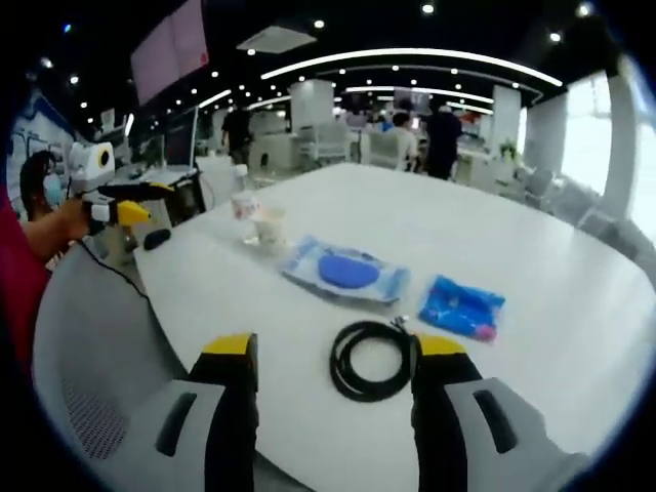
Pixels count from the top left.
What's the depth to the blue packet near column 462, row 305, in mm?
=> That's 285 mm.
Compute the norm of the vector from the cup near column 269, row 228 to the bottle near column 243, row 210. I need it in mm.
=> approx 84 mm
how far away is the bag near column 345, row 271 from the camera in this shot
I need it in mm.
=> Maybe 378 mm.
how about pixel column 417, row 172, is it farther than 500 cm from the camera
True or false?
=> false
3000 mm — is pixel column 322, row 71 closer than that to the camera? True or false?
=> false
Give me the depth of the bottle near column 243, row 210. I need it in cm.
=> 43.4 cm, roughly.
